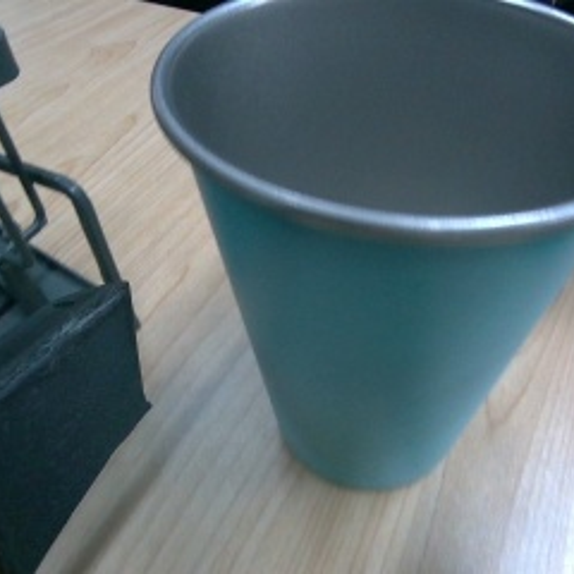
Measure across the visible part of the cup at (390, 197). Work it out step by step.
Actual span ≈ 8.0 cm
Endpoints: (178, 33), (541, 314)
Span in pixels = √((541 − 178)² + (314 − 33)²) = 459 px
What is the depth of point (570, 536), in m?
0.14
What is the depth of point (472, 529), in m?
0.14
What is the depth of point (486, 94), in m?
0.12
